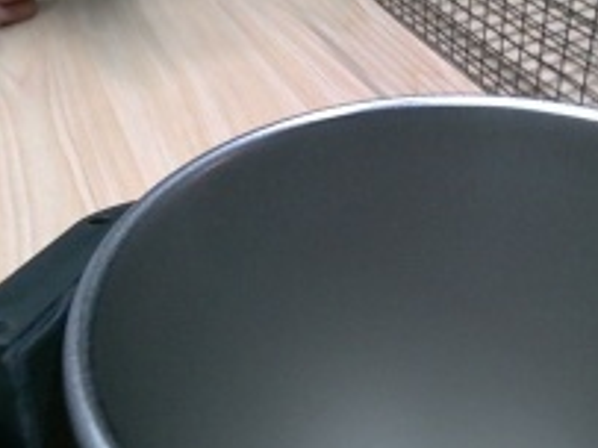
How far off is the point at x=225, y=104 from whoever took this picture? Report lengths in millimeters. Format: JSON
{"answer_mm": 320}
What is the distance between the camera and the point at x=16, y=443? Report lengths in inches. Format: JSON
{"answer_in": 2.6}
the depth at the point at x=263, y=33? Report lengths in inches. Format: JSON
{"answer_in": 14.4}
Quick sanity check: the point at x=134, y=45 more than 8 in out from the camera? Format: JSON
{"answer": true}
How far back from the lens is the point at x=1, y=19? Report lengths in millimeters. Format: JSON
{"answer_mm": 405}
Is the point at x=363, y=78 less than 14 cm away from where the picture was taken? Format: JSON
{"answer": false}
